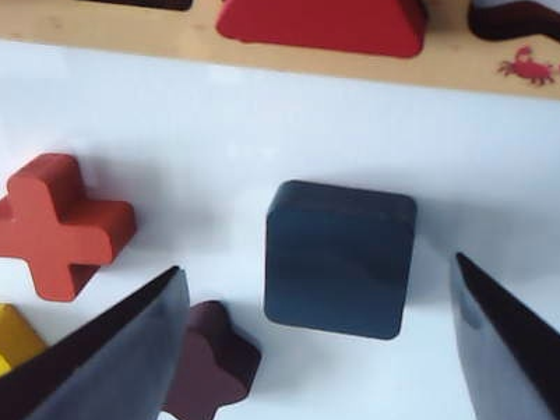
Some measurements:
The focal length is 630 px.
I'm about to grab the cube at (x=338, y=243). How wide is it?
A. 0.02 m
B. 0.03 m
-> B
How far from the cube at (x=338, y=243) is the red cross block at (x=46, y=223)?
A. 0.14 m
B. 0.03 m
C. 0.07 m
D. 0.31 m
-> C
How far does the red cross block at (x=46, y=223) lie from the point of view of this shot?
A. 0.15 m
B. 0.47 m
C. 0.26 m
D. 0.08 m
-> A
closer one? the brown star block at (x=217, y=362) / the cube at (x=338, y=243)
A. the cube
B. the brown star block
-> A
